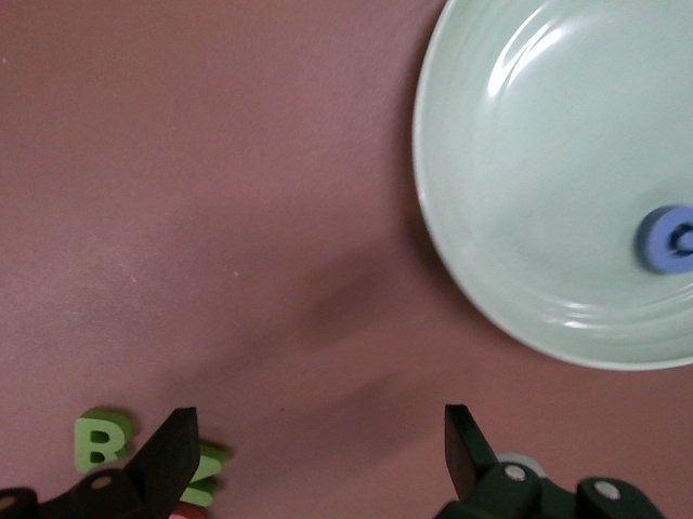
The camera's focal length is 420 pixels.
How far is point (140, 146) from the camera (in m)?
0.186
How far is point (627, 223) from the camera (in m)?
0.191
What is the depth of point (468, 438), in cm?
12.3
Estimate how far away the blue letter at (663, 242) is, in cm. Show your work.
Real size ≈ 3.0 cm
Endpoints: (663, 207), (663, 274)
Size in the image = 274 - 207 = 67 px
Depth = focal length × real size / size in the image = 420 × 3.0 / 67 = 18.8 cm
